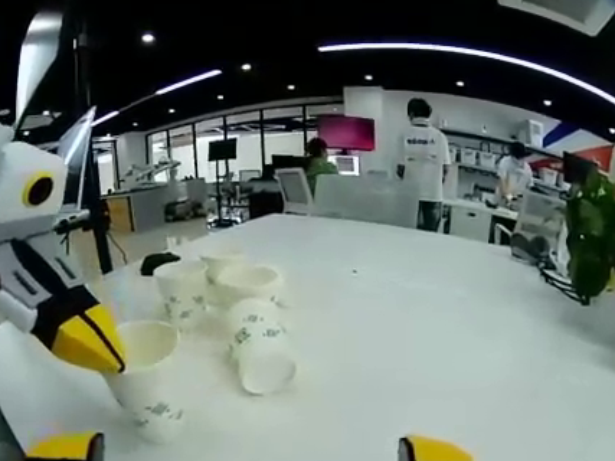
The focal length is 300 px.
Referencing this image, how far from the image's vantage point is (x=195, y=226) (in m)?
4.599

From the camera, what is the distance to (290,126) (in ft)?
17.640

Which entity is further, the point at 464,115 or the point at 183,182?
the point at 183,182

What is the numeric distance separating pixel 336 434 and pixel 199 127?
5866mm

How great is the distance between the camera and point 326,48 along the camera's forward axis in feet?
10.476

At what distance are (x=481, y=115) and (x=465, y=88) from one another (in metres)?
0.500

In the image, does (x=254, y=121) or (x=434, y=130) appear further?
(x=254, y=121)

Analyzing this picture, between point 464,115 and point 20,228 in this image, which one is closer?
point 20,228

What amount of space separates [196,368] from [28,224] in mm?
237

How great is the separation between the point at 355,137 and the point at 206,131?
3.437m

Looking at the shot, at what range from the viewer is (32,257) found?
6.01 inches

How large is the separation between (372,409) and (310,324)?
0.177 meters

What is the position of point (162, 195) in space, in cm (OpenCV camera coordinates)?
(-241.3, -67.8, 470.6)

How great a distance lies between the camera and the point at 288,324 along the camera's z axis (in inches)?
16.04

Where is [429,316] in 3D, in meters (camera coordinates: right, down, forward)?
(0.201, 0.126, 0.446)

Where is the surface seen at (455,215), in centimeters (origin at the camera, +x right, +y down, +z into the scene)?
(133.9, -19.0, 250.5)

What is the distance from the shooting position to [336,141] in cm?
293.6

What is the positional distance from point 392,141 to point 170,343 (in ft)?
16.074

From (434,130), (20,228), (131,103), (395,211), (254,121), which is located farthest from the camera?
(254,121)

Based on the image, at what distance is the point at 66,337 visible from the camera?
132mm

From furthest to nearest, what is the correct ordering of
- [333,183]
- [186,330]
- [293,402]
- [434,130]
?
[434,130], [333,183], [186,330], [293,402]

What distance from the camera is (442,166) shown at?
2.213 metres

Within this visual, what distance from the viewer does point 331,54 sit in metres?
3.791
